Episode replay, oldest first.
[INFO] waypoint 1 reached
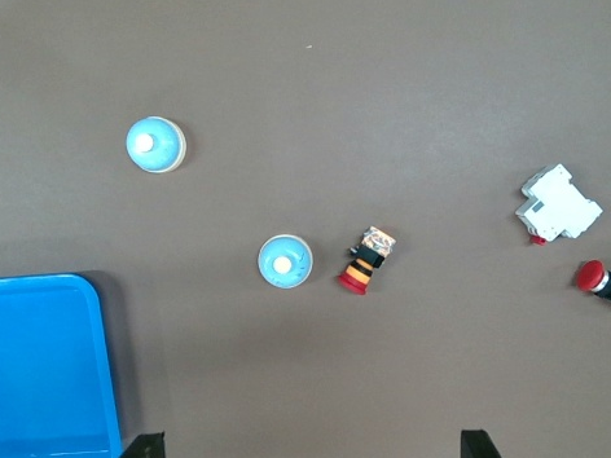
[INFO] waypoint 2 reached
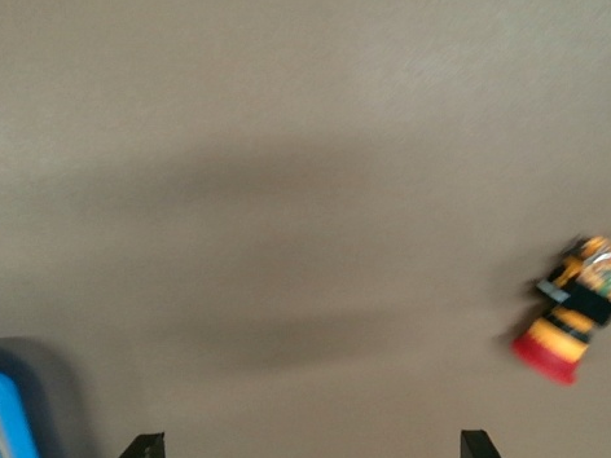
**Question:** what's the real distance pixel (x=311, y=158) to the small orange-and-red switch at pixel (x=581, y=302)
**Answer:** That's roughly 15.8 cm.

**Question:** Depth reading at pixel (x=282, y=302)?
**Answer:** About 28.9 cm.

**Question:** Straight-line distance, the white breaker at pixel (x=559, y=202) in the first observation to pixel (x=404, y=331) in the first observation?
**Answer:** approx 23.0 cm

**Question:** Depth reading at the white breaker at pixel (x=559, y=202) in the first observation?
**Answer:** That's 52.9 cm.

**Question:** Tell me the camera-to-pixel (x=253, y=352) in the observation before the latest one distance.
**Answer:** The depth is 61.8 cm.

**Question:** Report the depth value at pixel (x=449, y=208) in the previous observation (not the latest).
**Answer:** 57.6 cm or so.

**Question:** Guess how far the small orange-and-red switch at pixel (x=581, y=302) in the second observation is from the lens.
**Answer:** Close to 24.0 cm.

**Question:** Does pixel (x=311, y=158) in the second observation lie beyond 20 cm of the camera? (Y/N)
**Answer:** Y

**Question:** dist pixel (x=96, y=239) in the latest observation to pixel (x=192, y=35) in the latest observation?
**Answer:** I'd say 12.5 cm.

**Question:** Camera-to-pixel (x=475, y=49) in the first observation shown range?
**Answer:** 55.9 cm or so.

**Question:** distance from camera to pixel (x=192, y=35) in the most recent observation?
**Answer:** Roughly 26.4 cm from the viewpoint.

